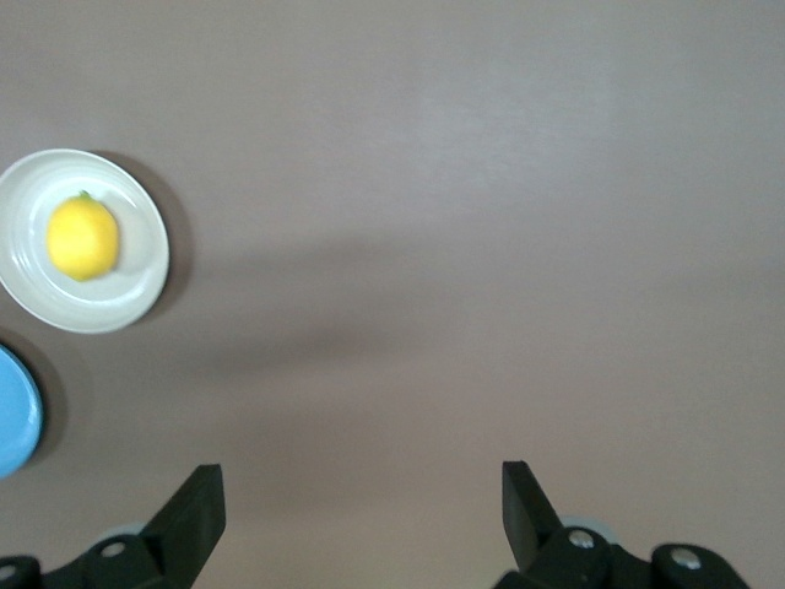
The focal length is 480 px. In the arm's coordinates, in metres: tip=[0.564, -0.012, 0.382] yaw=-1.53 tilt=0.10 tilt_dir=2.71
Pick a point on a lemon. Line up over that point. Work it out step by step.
Lemon: pixel (82, 239)
Where the gripper would land: (398, 280)
Offset right in the image ≈ -0.314 m
Offset up in the image ≈ 0.054 m
Image right, in the arm's axes = (cos(yaw), sin(yaw)) = (cos(-1.53), sin(-1.53)) = (0.041, -0.999)
Image up, in the arm's axes = (-sin(yaw), cos(yaw)) = (0.999, 0.041)
Move = offset right × image right + offset up × image up = -0.314 × (0.041, -0.999) + 0.054 × (0.999, 0.041) = (0.041, 0.316) m
New position = tip + move = (0.564, -0.012) + (0.041, 0.316) = (0.605, 0.304) m
Distance to move = √(0.041² + 0.316²) = 0.319 m
Lined up before the move (within 0.02 m)? 0.319 ≥ 0.02, so no
